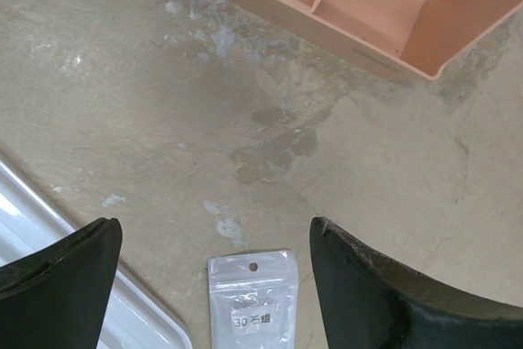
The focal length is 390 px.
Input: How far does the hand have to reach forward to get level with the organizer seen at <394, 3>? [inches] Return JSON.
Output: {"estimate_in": 6.0}
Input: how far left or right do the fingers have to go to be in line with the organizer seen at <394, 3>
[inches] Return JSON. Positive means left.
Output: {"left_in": -4.3}
